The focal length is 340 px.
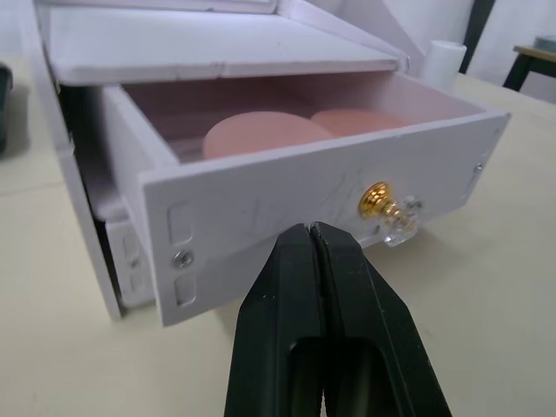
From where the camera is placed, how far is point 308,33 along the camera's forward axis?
214mm

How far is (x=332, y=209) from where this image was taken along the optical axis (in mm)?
107

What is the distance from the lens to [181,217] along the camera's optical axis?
0.081m

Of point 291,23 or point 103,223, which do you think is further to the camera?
point 291,23

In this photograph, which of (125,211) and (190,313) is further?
(125,211)

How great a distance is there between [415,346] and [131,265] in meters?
0.133

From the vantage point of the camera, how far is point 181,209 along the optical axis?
3.15 inches

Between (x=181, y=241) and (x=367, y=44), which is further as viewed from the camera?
(x=367, y=44)

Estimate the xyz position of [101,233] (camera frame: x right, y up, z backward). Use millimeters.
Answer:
(-76, -12, -146)

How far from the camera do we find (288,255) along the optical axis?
75mm

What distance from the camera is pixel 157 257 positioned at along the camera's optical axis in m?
0.082

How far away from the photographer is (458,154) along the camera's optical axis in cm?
13.6

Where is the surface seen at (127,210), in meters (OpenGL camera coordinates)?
(-0.059, -0.002, -0.133)

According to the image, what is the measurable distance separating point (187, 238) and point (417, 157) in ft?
0.275

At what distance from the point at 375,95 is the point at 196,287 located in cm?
14.9

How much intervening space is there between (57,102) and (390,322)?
12.1cm

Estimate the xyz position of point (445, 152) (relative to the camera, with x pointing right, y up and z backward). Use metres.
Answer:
(0.064, 0.020, -0.129)

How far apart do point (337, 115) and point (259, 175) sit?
0.336ft

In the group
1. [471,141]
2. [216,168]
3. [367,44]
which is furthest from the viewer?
[367,44]

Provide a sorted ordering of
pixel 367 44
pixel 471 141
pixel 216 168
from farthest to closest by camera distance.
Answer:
pixel 367 44
pixel 471 141
pixel 216 168

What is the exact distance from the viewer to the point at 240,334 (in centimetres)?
6.1

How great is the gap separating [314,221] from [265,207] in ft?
0.062

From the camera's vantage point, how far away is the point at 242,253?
95mm
